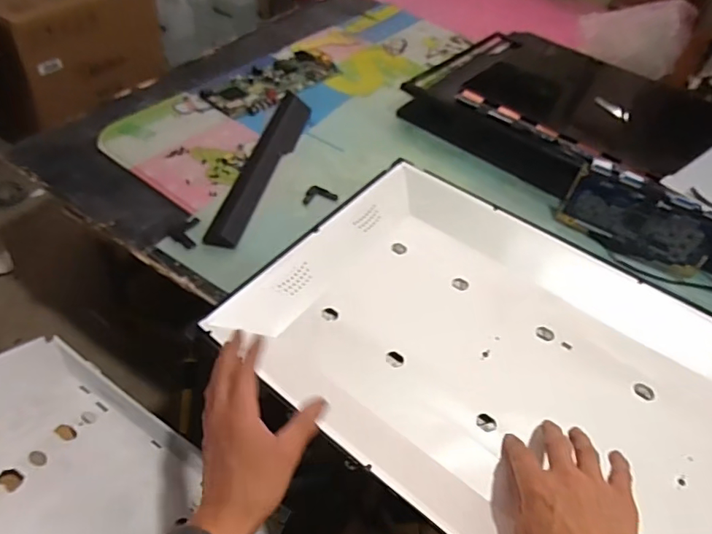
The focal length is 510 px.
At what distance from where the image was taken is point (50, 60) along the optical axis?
3.200 feet

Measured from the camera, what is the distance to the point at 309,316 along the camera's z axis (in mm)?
604

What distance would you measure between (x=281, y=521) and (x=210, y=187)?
476mm

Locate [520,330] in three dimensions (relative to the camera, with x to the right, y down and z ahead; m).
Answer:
(0.196, 0.075, 0.622)

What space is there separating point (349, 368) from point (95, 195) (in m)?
0.447

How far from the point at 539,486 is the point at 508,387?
150mm

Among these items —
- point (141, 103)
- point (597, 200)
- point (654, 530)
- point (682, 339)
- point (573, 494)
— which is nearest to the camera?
point (573, 494)

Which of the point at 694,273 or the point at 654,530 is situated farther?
the point at 694,273

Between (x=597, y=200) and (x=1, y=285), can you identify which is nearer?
(x=597, y=200)

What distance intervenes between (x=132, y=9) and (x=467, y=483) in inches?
44.62

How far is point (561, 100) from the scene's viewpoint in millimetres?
1922

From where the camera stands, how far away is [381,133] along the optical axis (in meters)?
0.895

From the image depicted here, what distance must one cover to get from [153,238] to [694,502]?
67.0 cm

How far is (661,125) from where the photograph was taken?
43.78 inches

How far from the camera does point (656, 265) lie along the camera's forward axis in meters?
0.751

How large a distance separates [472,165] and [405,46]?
42.3 cm

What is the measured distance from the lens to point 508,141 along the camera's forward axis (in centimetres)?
82.9

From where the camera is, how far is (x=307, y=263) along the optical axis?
64.0 cm

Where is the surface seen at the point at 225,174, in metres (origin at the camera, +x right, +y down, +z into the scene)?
(-0.198, -0.140, 0.755)

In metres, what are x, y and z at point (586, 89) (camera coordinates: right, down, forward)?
(0.817, -0.633, 1.866)

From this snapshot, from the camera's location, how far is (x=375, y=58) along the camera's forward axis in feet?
3.489

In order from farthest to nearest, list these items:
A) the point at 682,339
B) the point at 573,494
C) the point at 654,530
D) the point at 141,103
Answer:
the point at 141,103 → the point at 682,339 → the point at 654,530 → the point at 573,494
